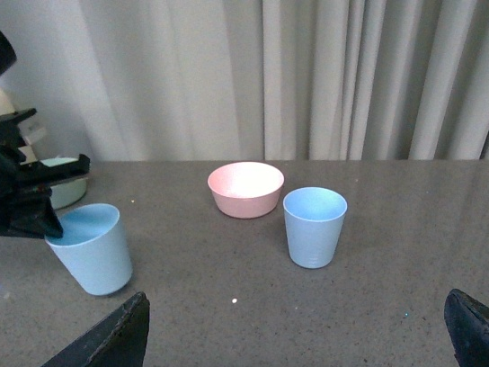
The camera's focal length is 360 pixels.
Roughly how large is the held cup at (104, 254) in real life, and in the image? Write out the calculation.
Physical size ≈ 10.1 cm
Edges: (70, 210), (126, 283)
Size in the image = √((126 − 70)² + (283 − 210)²) = 92 px
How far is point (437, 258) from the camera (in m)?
0.476
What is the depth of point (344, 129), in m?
0.693
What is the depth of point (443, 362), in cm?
34.2
